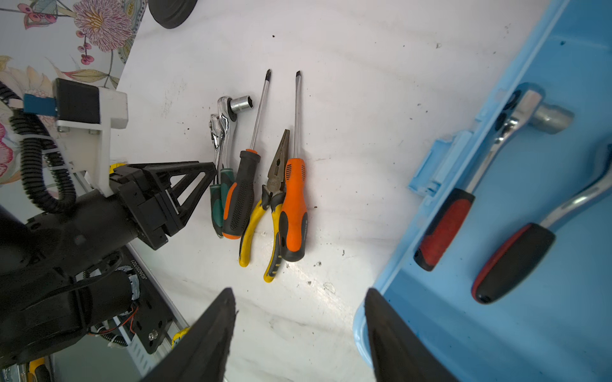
Query: if the hand moves 40 mm straight ahead, does it still fall short of the blue tool box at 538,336
Result: No.
Query: Tell me if the tool tip is pointed at the screwdriver at 241,194 with no more than 47 mm of miss.
Result: No.
Query: What is the two-direction offset between the gripper axis and the blue tool box? No need to be exact. Reply in plain English.
Result: About 179 mm to the right and 80 mm down.
Query: Along the approach axis only, how far from the fingertips to the screwdriver at 241,194? No need to be exact. Reply in plain English.
Result: 148 mm.
